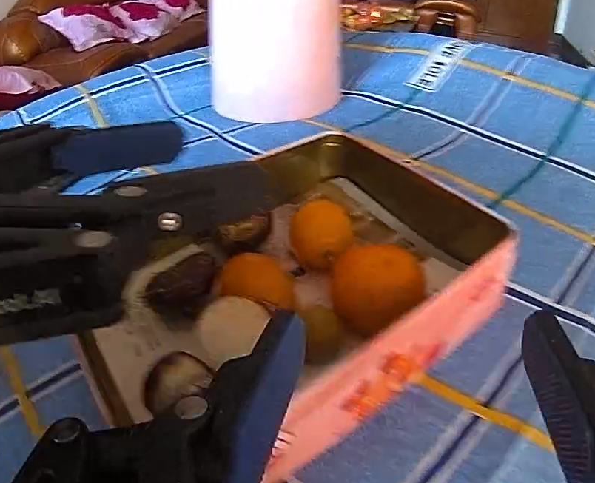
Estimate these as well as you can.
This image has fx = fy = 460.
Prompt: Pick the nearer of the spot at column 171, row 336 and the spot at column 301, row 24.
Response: The spot at column 171, row 336.

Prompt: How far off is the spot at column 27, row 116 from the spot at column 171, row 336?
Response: Approximately 33.9 cm.

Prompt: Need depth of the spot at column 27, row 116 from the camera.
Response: Approximately 41.0 cm.

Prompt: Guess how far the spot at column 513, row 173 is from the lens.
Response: Approximately 32.4 cm.

